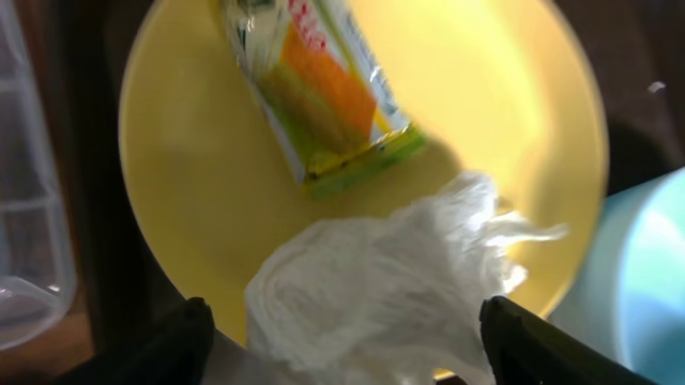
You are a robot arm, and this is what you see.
the green-and-orange wrapper seen at (322, 90) lateral displacement from the fingertips: Left: 0.8cm.
TCP correction for the plate seen at (204, 203): Left: 5.2cm and up: 1.1cm.
tool-frame planar fingertip move to the crumpled white tissue seen at (375, 294): Right: 0.9cm and up: 0.7cm.
